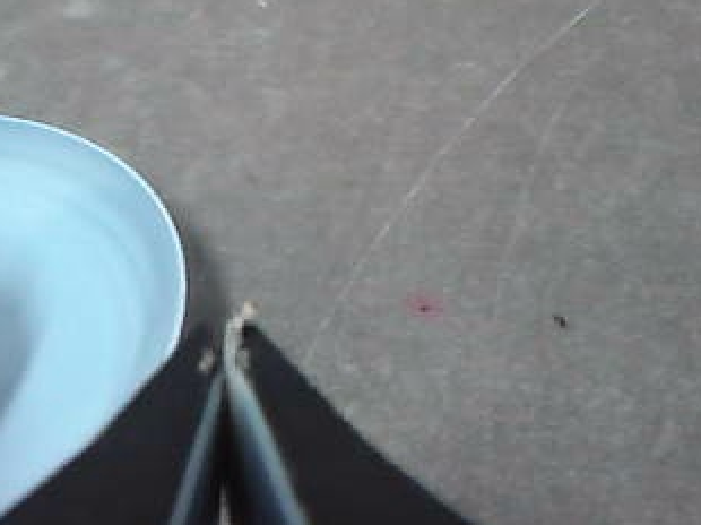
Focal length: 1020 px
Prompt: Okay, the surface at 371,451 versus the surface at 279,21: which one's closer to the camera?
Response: The surface at 371,451.

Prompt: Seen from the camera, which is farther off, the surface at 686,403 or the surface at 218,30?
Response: The surface at 218,30.

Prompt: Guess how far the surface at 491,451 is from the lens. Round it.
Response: About 0.27 m.

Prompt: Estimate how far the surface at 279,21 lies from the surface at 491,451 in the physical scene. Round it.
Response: About 0.23 m.

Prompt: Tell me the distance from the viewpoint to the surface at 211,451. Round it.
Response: About 0.11 m.

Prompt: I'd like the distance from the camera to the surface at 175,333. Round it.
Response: About 0.26 m.

